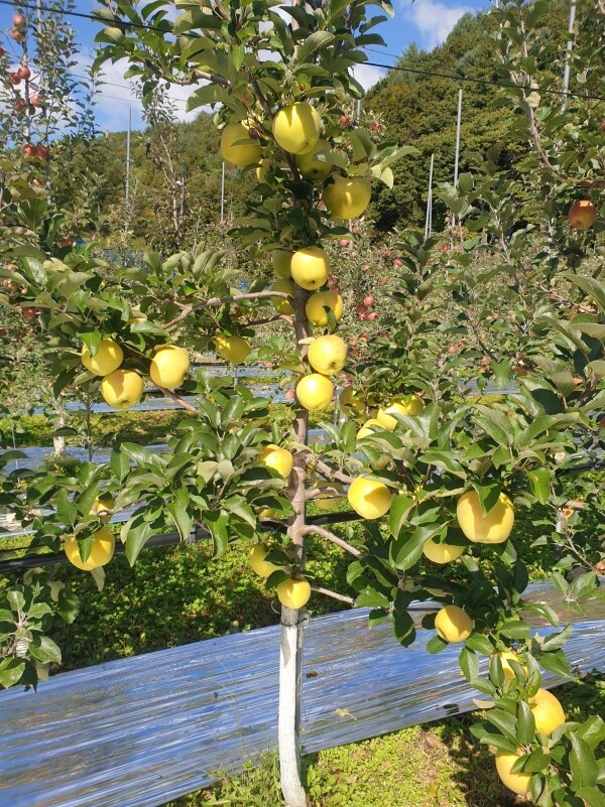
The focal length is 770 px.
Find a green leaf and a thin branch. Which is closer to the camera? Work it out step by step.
Green leaf: pixel (582, 764), depth ≈ 109.9 cm
Thin branch: pixel (223, 302), depth ≈ 144.2 cm
Compare the depths: 109.9 < 144.2
Closer to the camera: green leaf
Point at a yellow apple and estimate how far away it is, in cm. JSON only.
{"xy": [486, 523], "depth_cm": 111.6}
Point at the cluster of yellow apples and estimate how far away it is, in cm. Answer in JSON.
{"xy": [131, 380], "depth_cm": 131.6}
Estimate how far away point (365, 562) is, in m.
1.452
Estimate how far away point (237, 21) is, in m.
1.195
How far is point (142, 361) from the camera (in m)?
1.368
